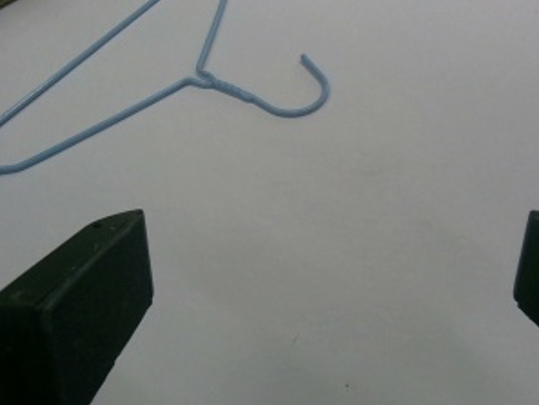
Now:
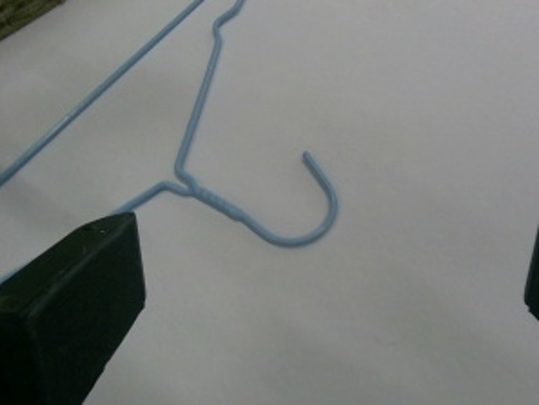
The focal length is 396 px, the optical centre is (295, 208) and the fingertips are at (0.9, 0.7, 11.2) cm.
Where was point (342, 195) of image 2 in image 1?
[333, 83]
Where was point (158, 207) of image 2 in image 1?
[182, 98]
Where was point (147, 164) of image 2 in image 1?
[173, 67]
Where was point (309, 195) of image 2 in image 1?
[307, 83]
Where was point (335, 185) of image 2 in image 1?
[328, 77]
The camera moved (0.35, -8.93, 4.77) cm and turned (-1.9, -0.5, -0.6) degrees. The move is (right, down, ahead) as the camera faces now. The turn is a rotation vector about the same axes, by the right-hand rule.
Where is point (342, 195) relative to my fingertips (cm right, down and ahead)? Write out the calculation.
Match in image 1: (333, 83)
Lens distortion: small
Corrected for the turn = (333, 83) rotated by (1.9, 0.5, 0.6) degrees = (338, 69)
Parallax in y = 69 - 195 = -126 px
Pixels from centre = 69 - 208 = -139 px
Depth = (focal length * move down - pixels from centre * move ahead) / parallax = (396 * (-8.93) - (-139) * 4.77) / (-126) = (-3536.28 - (-663.03)) / (-126) = -2873.25 / (-126) = 22.8 cm
Right of the camera = (x - centre x) * depth / focal length = (342 - 295) * 22.8 / 396 = 2.7 cm
Down from the camera = (y - centre y) * depth / focal length = (195 - 208) * 22.8 / 396 = -0.7 cm
Offset = (right, down, depth) - fingertips = (2.7, -0.7, 22.8) - (0.9, 0.7, 11.2) = (1.8, -1.4, 11.6) cm
Between the fingers? no
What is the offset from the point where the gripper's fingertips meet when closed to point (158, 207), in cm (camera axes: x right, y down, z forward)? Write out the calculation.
Match in image 1: (182, 98)
Lens distortion: small
Corrected for the turn = (182, 98) rotated by (1.9, 0.5, 0.6) degrees = (186, 83)
Parallax in y = 83 - 207 = -124 px
Pixels from centre = 83 - 208 = -125 px
Depth = (focal length * move down - pixels from centre * move ahead) / parallax = (396 * (-8.93) - (-125) * 4.77) / (-124) = (-3536.28 - (-596.25)) / (-124) = -2940.03 / (-124) = 23.7 cm
Right of the camera = (x - centre x) * depth / focal length = (158 - 295) * 23.7 / 396 = -8.2 cm
Down from the camera = (y - centre y) * depth / focal length = (207 - 208) * 23.7 / 396 = -0.1 cm
Offset = (right, down, depth) - fingertips = (-8.2, -0.1, 23.7) - (0.9, 0.7, 11.2) = (-9.1, -0.8, 12.5) cm
Between the fingers? no
